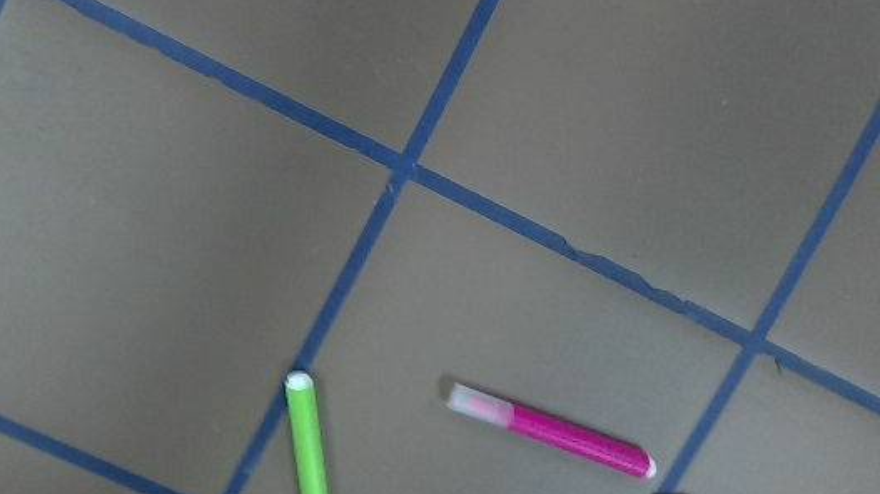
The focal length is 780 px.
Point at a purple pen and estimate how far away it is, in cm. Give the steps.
Position in the image: (630, 459)
Endpoints: (449, 393), (655, 468)
Size in pixels = sqrt((655 - 449)**2 + (468 - 393)**2) = 219 px
Real size ~ 13.2 cm
Distance from the camera = focal length * real size / size in pixels = 780 * 13.2 / 219 = 47.0 cm
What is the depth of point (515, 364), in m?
0.459
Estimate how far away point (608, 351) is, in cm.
46.0
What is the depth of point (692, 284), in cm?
45.5
